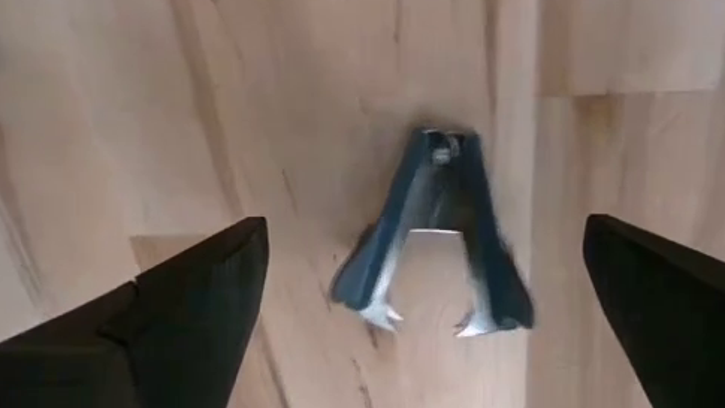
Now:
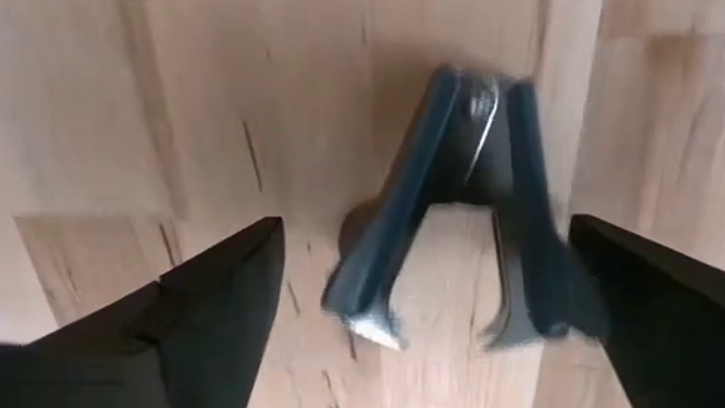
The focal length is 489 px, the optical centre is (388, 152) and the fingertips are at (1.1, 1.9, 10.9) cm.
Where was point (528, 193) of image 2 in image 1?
[482, 219]
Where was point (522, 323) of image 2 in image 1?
[484, 318]
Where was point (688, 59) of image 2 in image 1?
[611, 113]
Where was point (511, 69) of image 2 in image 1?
[475, 128]
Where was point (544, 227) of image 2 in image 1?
[495, 246]
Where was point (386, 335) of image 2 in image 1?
[388, 326]
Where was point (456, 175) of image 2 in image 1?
[430, 207]
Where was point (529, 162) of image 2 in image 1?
[482, 194]
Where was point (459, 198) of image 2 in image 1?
[434, 224]
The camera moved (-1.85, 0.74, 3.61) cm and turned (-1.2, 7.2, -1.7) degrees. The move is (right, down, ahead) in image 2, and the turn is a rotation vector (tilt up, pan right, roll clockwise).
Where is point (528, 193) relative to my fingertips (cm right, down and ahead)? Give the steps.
Same point in image 1: (482, 219)
Lens distortion: small
Corrected for the turn = (482, 219) rotated by (1.2, -7.2, 1.7) degrees = (417, 209)
Parallax in x = 417 - 528 = -111 px
Pixels from centre = 417 - 388 = 29 px
Depth = (focal length * move right - pixels from centre * move ahead) / parallax = (489 * (-1.85) - 29 * 3.61) / (-111) = (-904.65 - 104.69) / (-111) = -1009.34 / (-111) = 9.1 cm
Right of the camera = (x - centre x) * depth / focal length = (528 - 388) * 9.1 / 489 = 2.6 cm
Down from the camera = (y - centre y) * depth / focal length = (193 - 152) * 9.1 / 489 = 0.8 cm
From the fingertips = (right, down, depth) - fingertips = (2.6, 0.8, 9.1) - (1.1, 1.9, 10.9) = (1.5, -1.1, -1.8) cm
Between the fingers? maybe
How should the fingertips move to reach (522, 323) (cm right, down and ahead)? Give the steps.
Same point in image 1: (484, 318)
Lens distortion: small
Corrected for the turn = (484, 318) rotated by (1.2, -7.2, 1.7) degrees = (416, 306)
Parallax in x = 416 - 522 = -106 px
Pixels from centre = 416 - 388 = 28 px
Depth = (focal length * move right - pixels from centre * move ahead) / parallax = (489 * (-1.85) - 28 * 3.61) / (-106) = (-904.65 - 101.08) / (-106) = -1005.73 / (-106) = 9.5 cm
Right of the camera = (x - centre x) * depth / focal length = (522 - 388) * 9.5 / 489 = 2.6 cm
Down from the camera = (y - centre y) * depth / focal length = (323 - 152) * 9.5 / 489 = 3.3 cm
From the fingertips = (right, down, depth) - fingertips = (2.6, 3.3, 9.5) - (1.1, 1.9, 10.9) = (1.5, 1.4, -1.4) cm
Between the fingers? yes
